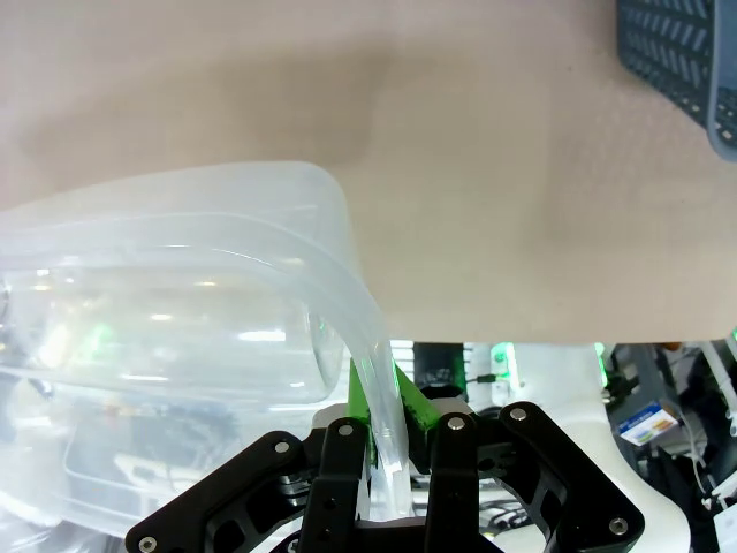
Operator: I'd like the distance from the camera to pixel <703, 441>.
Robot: Somewhere near 55.3 in.
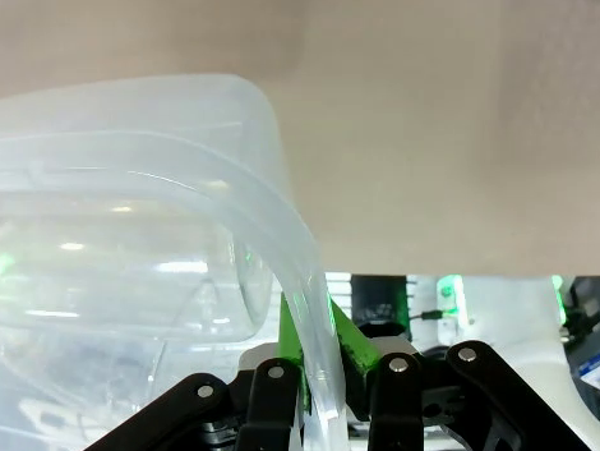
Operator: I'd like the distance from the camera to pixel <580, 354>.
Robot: Somewhere near 53.6 in.
